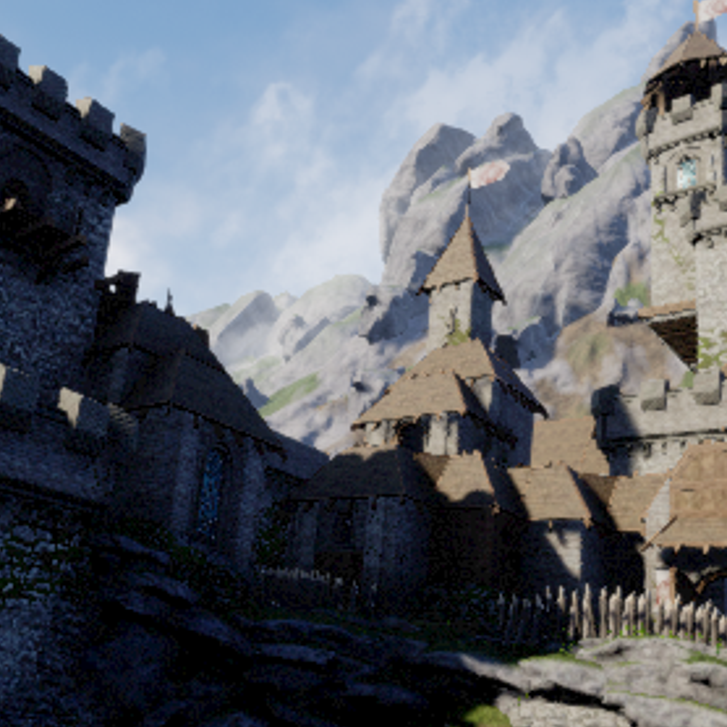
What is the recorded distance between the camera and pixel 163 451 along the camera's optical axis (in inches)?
1239

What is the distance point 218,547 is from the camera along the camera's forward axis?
33042 millimetres

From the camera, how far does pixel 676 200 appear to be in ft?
228

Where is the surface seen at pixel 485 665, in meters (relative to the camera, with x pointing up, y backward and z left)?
(-11.18, -30.88, -4.33)

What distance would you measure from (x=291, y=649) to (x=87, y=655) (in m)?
7.34

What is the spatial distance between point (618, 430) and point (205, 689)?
36.3m

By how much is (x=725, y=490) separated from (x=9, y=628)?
2938 centimetres

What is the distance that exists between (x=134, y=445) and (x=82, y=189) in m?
14.0

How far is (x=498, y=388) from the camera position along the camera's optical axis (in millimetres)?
49959

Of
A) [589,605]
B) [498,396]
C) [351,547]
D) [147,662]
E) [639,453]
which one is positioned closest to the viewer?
[147,662]

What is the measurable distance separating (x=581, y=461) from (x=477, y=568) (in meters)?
28.0

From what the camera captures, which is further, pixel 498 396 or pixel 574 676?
pixel 498 396

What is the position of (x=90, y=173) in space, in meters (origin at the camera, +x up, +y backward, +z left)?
(8.46, -37.39, 12.43)

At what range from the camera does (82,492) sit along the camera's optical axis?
27.5m

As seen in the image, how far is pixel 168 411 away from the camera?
31168mm

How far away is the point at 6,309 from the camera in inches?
1295

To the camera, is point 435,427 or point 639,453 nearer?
point 435,427

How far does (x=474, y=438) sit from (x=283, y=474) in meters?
14.7

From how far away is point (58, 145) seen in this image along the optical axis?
118 ft

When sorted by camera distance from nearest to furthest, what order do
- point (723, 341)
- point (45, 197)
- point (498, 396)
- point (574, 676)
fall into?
point (574, 676) → point (45, 197) → point (498, 396) → point (723, 341)

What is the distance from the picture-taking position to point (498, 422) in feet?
163

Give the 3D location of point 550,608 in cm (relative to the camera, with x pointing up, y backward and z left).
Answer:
(-970, -3361, -710)

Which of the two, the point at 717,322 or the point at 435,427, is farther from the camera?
the point at 717,322
